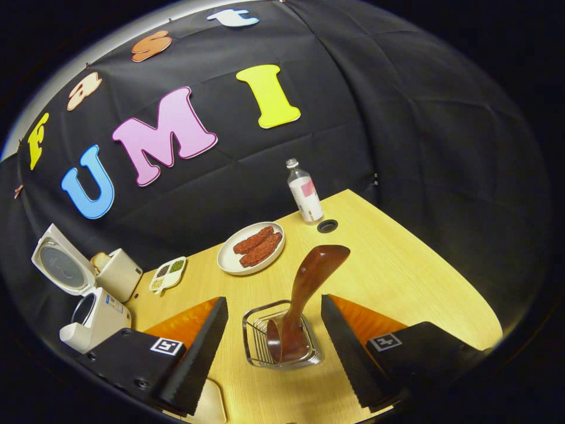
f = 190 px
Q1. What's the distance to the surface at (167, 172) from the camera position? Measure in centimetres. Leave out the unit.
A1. 57.1

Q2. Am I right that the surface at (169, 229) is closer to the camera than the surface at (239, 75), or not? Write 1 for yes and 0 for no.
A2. 0

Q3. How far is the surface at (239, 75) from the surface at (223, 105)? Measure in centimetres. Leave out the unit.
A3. 15.5

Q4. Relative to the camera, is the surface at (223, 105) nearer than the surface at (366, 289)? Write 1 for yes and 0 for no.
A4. 0

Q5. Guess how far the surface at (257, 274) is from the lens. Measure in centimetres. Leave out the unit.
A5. 40.4

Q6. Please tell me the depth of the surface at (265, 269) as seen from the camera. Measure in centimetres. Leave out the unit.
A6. 40.9

